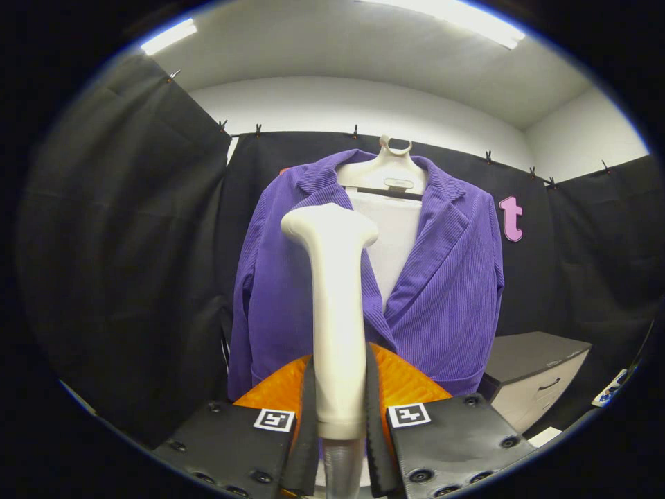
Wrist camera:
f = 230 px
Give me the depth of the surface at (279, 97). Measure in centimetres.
166.3 cm
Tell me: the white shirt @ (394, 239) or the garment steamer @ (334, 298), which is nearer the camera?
the garment steamer
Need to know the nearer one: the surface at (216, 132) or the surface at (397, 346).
the surface at (397, 346)
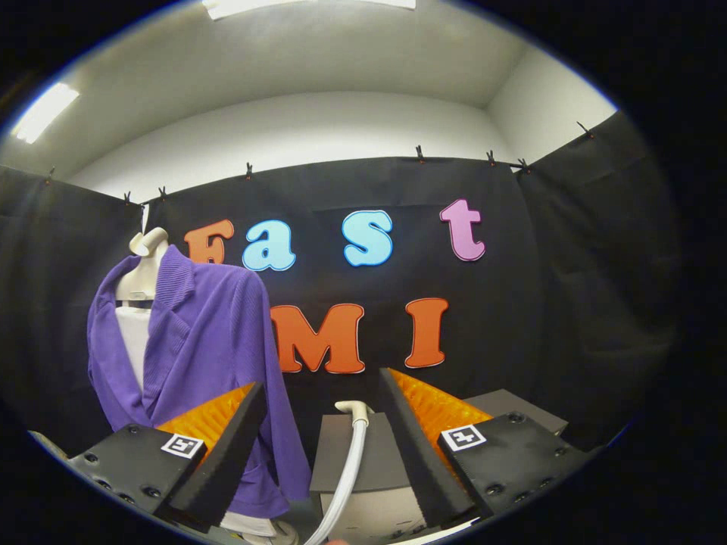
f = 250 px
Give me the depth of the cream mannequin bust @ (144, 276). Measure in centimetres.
29.5 cm
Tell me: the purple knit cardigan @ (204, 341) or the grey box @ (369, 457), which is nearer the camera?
the purple knit cardigan
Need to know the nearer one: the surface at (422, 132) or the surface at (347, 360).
the surface at (347, 360)
